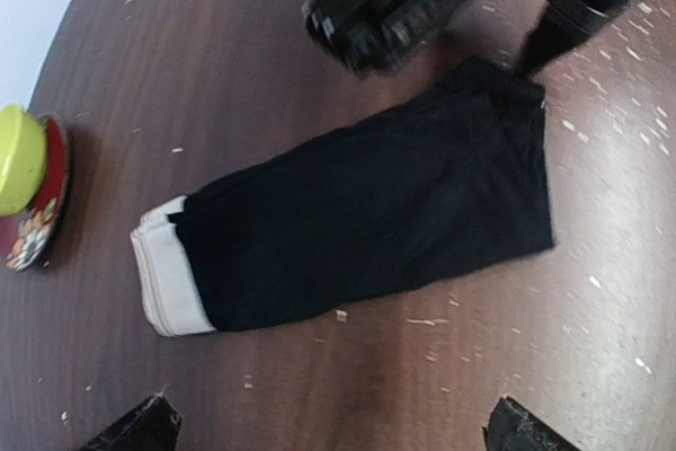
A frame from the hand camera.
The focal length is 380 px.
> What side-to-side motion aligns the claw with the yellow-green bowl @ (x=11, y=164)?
27 cm to the left
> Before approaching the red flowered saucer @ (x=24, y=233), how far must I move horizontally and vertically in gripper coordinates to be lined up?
30 cm to the left and 4 cm down
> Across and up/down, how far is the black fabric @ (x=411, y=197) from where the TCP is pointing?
4 cm to the right and 2 cm up
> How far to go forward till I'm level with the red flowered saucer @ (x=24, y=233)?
20 cm
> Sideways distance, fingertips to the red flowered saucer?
30 cm to the left
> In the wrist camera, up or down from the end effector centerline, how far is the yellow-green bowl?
4 cm up
